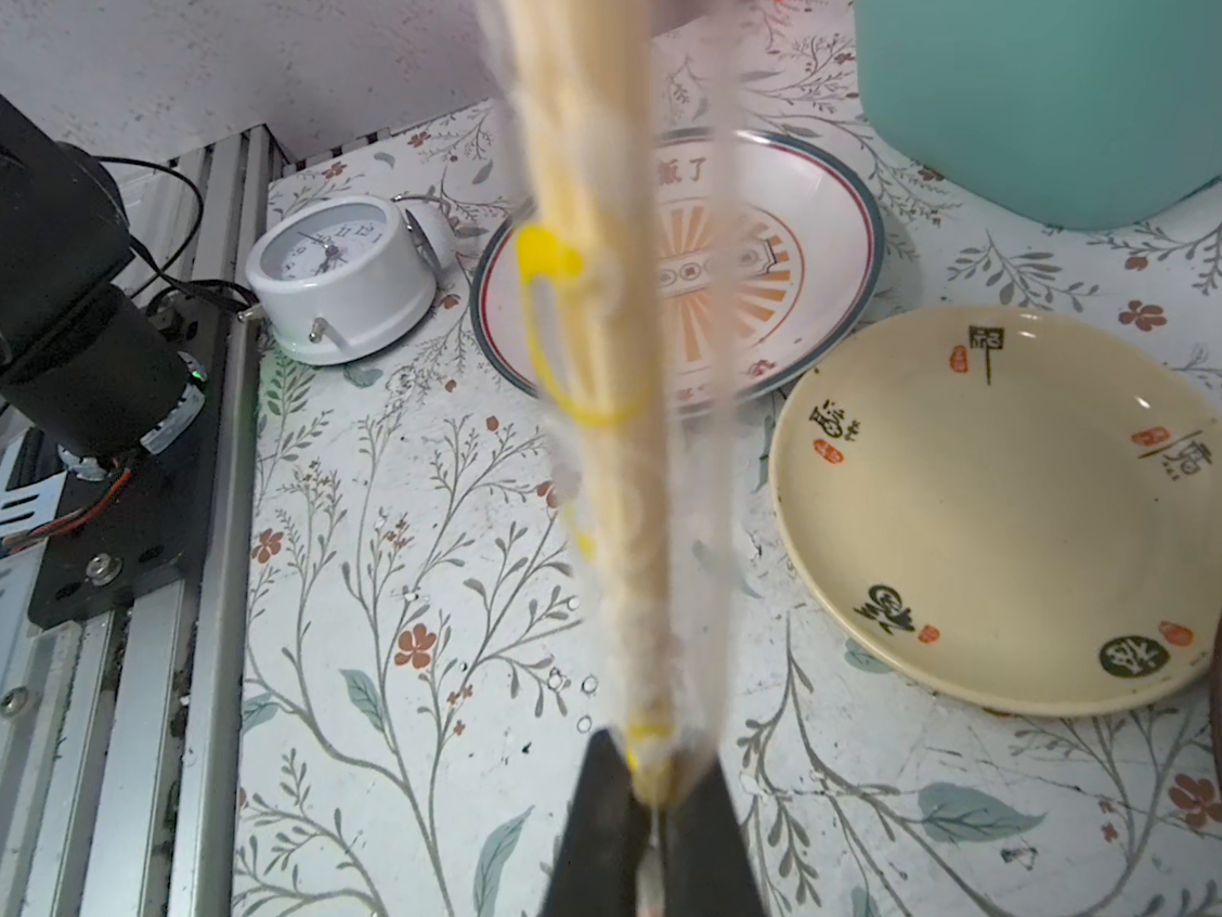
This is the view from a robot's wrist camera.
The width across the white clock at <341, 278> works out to 0.101m.
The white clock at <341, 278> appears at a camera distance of 0.350m.
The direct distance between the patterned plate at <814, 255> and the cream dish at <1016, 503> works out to 0.144m.
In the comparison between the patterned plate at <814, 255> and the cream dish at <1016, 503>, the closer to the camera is the cream dish.
